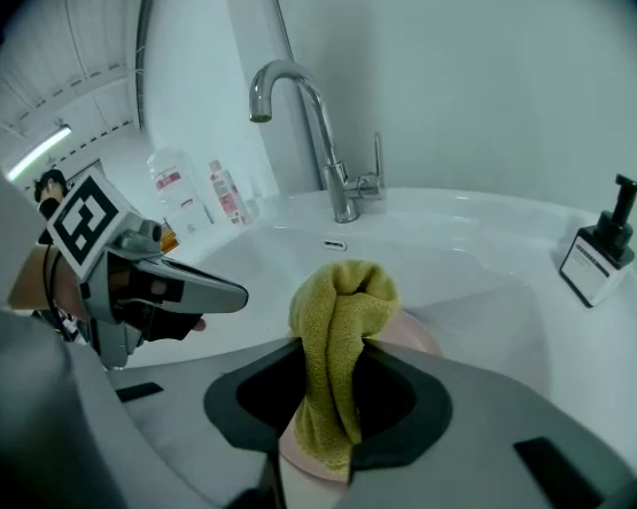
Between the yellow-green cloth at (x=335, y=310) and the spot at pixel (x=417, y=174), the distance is 41.1 cm.
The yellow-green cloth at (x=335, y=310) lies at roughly 9.5 cm from the camera.
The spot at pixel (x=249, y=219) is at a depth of 52.4 cm.
